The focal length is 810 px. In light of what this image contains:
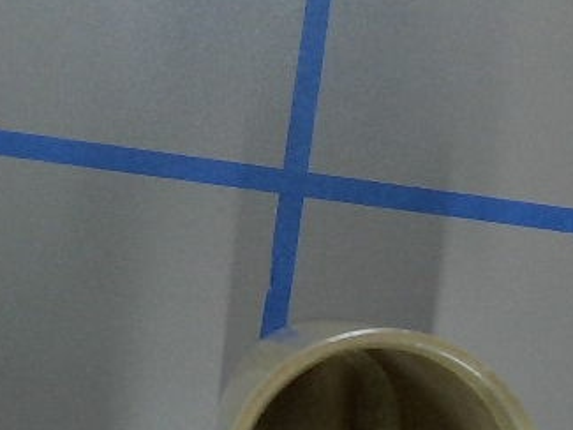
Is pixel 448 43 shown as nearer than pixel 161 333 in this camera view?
No

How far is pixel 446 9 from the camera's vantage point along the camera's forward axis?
345 millimetres

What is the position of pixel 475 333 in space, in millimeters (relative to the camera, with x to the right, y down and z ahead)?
(77, 49, 333)

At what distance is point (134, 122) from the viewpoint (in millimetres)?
329

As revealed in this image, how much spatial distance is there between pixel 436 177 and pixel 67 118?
0.494ft

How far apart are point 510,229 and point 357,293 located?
0.223 feet

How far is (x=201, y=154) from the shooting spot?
33.0 cm

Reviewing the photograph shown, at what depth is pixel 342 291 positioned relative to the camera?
33.0 centimetres

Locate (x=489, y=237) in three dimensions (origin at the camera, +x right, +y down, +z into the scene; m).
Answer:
(0.082, 0.009, 0.337)

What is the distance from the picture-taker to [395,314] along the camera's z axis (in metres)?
0.331

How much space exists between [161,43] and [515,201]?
157mm

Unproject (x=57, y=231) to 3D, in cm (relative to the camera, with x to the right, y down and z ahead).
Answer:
(-9.1, 0.7, 32.1)

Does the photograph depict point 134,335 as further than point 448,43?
No

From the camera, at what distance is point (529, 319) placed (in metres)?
0.336

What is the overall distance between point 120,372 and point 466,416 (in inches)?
5.75

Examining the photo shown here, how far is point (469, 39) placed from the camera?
34.5 centimetres

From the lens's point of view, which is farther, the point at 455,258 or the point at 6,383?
the point at 455,258

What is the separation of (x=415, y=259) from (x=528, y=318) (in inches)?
2.05

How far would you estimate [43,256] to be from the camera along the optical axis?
32.0cm

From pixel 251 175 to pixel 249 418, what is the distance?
151mm

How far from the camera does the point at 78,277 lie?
32.0 centimetres
